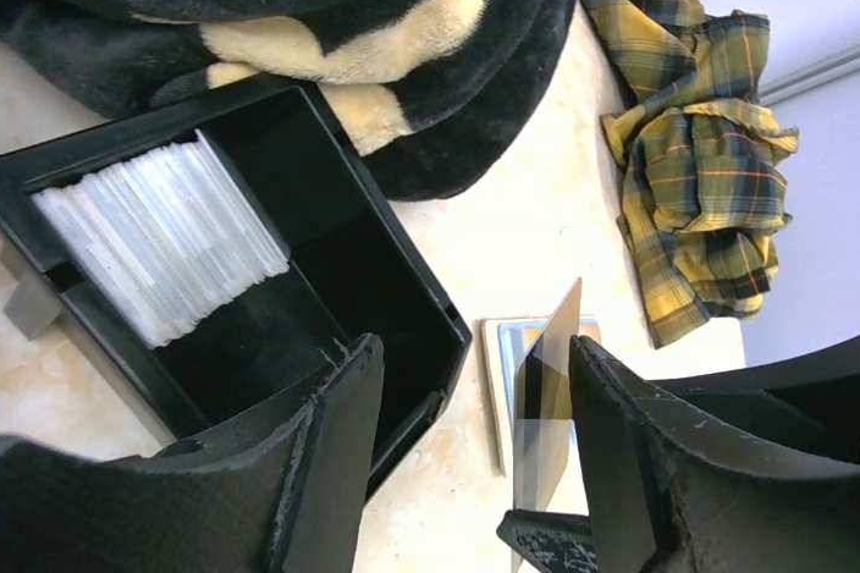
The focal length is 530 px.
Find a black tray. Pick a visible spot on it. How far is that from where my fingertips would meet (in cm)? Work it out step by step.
Where the fingertips would meet: pixel (474, 348), depth ≈ 14.9 cm
Black tray: pixel (359, 286), depth ≈ 25.7 cm
Ahead = object depth - fingertip depth = 25.7 - 14.9 = 10.8 cm
Right of the fingertips ≈ -5.6 cm
Down from the fingertips ≈ -1.6 cm
Total distance = √(ahead² + right² + down²) = √(10.8² + (-5.6)² + (-1.6)²) = 12.3 cm
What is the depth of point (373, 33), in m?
0.18
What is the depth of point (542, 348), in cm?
14.1
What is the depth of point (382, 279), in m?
0.24
